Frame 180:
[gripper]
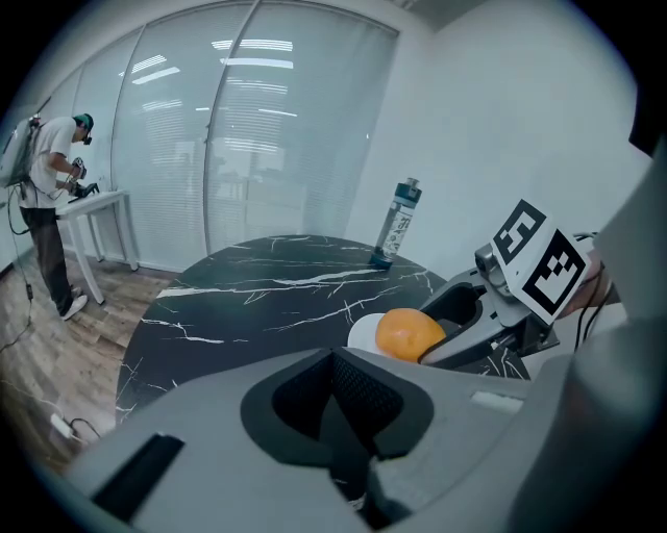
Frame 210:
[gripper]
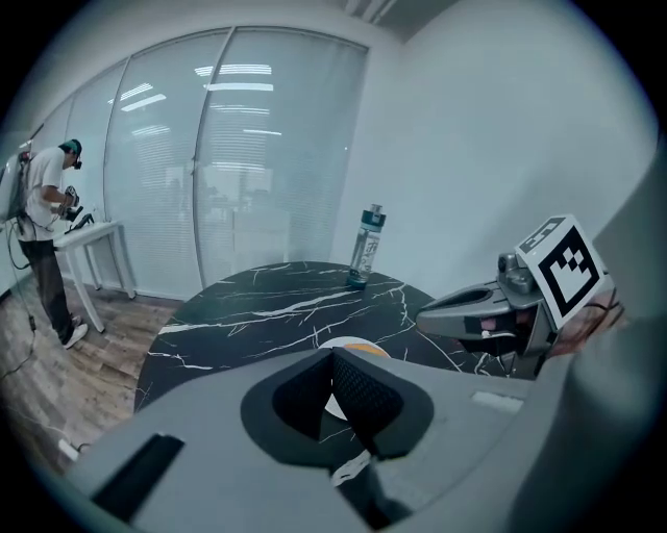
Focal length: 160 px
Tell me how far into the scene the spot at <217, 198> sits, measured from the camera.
The spot at <217, 198> lies at roughly 915 millimeters from the camera.

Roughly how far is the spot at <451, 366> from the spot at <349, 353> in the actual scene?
Going straight from the spot at <451, 366> to the spot at <349, 353> covers 328 millimeters.

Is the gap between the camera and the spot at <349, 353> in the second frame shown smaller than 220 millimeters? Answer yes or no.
Yes.

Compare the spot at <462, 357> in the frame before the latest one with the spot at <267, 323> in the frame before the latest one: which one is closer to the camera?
The nearer to the camera, of the spot at <462, 357> in the frame before the latest one and the spot at <267, 323> in the frame before the latest one, is the spot at <462, 357> in the frame before the latest one.

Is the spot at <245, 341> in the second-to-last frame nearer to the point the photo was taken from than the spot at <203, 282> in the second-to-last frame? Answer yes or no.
Yes.

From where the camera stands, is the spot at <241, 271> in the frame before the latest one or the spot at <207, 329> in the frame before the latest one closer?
Of the two, the spot at <241, 271> in the frame before the latest one and the spot at <207, 329> in the frame before the latest one, the one nearest the camera is the spot at <207, 329> in the frame before the latest one.

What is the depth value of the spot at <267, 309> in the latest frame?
The depth of the spot at <267, 309> in the latest frame is 338 millimeters.

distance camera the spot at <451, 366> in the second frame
The spot at <451, 366> in the second frame is at a depth of 255 millimeters.

